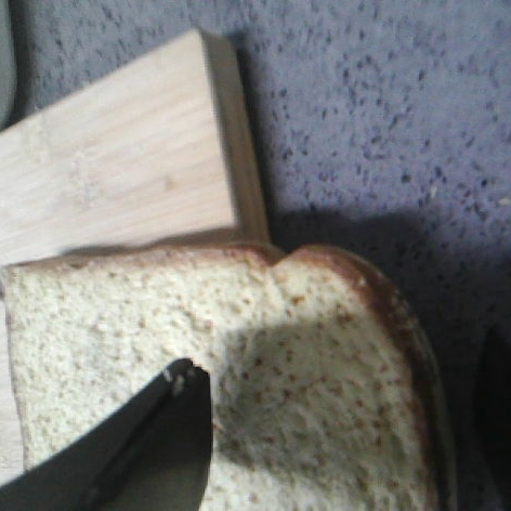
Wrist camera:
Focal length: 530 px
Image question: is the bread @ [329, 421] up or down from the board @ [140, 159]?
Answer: Down
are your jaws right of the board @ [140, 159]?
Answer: Yep
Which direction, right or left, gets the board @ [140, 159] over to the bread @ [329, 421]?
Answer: Right
